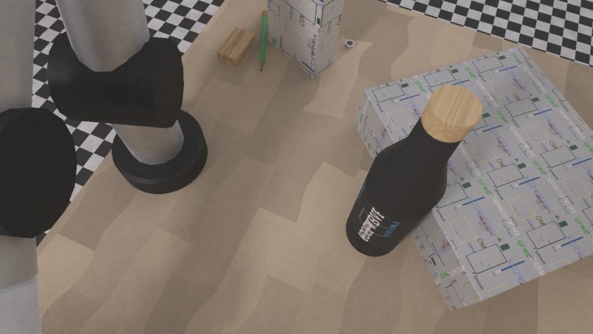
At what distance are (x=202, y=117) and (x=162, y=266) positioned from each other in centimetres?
19.0

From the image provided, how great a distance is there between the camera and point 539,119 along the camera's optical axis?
41.7cm

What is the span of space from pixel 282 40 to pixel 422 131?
0.337 metres

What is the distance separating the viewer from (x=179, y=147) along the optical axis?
420 mm

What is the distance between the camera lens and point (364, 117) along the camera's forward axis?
1.479 ft

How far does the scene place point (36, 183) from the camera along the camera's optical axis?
0.743 ft

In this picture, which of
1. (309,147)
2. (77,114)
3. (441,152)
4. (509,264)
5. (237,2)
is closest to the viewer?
(441,152)

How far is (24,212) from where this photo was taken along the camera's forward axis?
0.219 m

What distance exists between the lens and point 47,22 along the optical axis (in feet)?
4.518

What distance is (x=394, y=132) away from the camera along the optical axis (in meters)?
0.403

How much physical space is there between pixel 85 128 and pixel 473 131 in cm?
114.5

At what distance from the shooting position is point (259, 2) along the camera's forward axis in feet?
1.926

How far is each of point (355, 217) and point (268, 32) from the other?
1.003 feet

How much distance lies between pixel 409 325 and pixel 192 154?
288mm

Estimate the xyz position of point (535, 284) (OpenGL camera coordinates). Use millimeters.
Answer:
(253, -125, -404)

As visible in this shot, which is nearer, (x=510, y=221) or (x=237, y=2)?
(x=510, y=221)

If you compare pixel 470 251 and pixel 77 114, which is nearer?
pixel 77 114

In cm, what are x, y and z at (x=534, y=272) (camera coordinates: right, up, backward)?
(21.2, -9.4, -33.9)

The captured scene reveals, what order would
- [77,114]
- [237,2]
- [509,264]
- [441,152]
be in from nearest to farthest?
[441,152] < [77,114] < [509,264] < [237,2]

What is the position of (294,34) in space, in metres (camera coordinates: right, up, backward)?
(-0.002, 0.170, -0.490)

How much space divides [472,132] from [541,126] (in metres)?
0.077

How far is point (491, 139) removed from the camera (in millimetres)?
403

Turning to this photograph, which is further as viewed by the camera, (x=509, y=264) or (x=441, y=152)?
(x=509, y=264)
